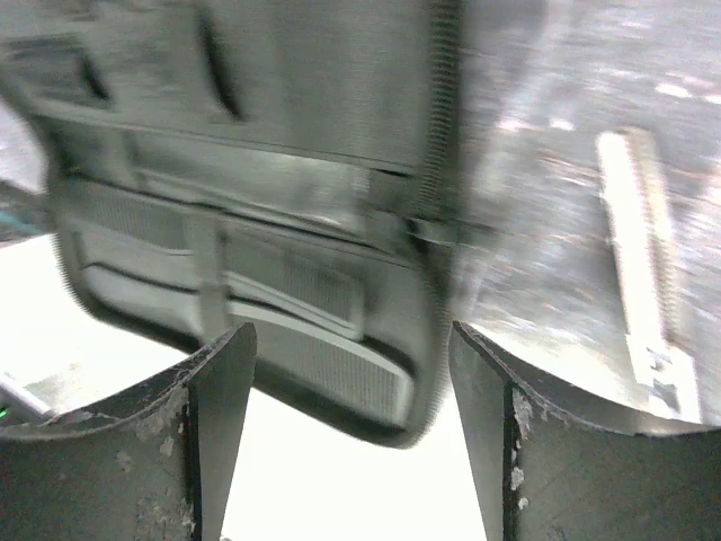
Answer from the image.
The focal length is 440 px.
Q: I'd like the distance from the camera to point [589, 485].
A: around 61 mm
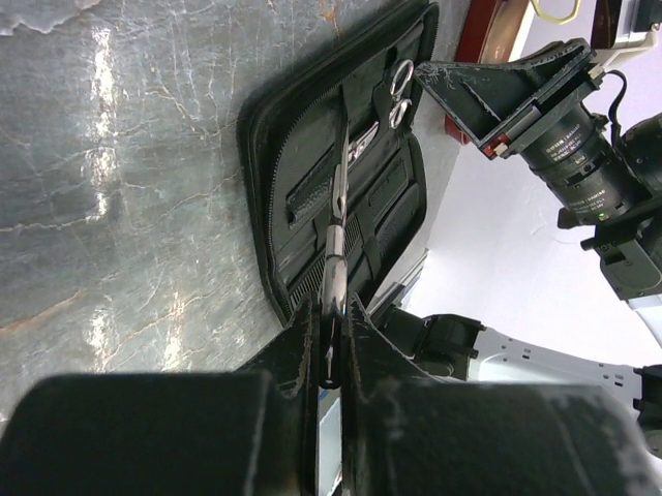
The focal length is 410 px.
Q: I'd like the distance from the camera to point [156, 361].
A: around 176 mm
